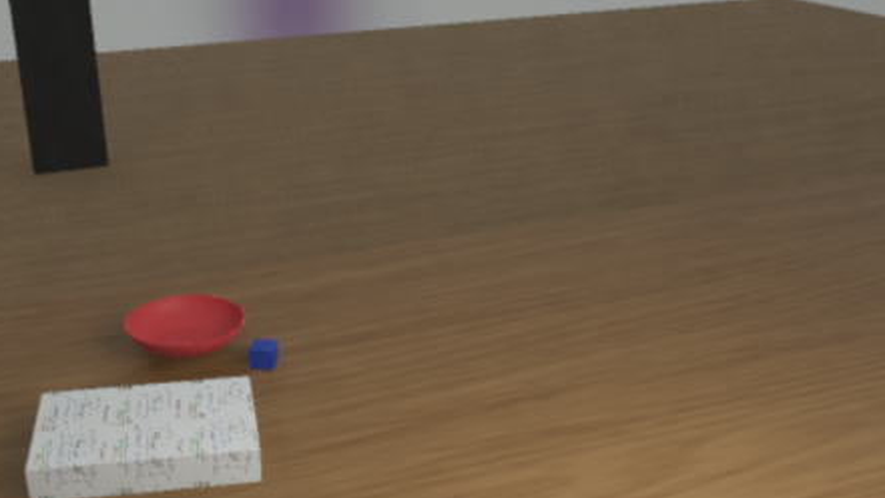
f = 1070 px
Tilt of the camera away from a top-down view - 69°
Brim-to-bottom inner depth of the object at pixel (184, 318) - 0.022 meters
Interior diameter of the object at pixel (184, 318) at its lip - 0.097 meters
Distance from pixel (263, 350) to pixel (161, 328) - 0.114 meters
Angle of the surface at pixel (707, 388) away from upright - 90°
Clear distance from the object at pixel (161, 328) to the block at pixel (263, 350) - 0.015 meters
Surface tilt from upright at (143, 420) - 90°
